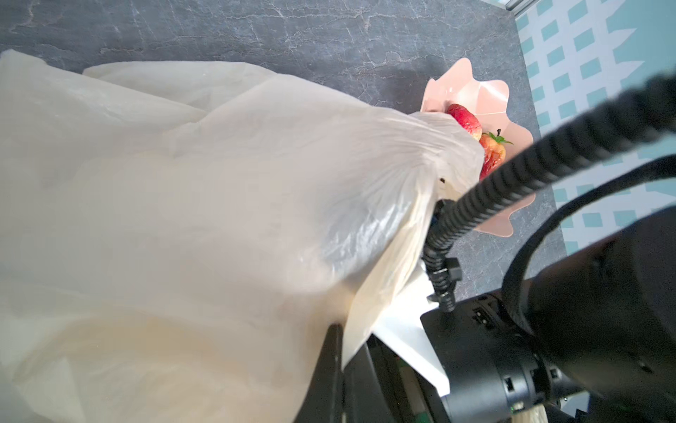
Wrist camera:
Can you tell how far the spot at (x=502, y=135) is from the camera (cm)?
Approximately 42.0cm.
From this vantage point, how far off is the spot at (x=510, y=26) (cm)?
Approximately 56.5cm.
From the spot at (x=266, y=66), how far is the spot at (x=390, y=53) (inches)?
Approximately 8.3in.
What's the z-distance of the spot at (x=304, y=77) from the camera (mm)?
Approximately 316mm.
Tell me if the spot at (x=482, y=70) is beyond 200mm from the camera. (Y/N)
Y.
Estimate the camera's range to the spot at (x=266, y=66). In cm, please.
Approximately 29.6cm.
